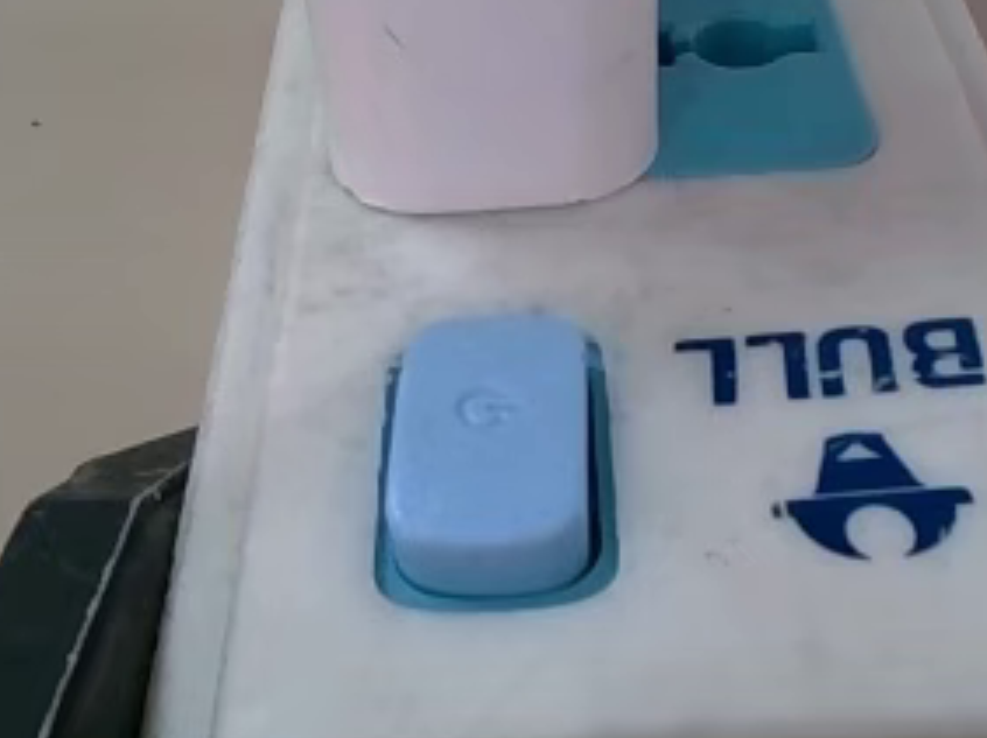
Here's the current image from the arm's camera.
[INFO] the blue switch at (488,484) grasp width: 0.4in.
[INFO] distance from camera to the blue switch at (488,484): 2.8in.
